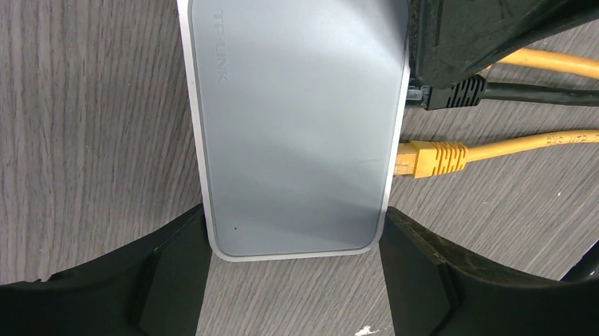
Input: Do we move right or left to line up with the yellow plug located at (428, 159)?
a. right
b. left
Output: a.
Input: Please tell me the depth of the yellow plug located at (428, 159) as seen from the camera.
a. 4 centimeters
b. 24 centimeters
c. 8 centimeters
d. 13 centimeters
Output: d.
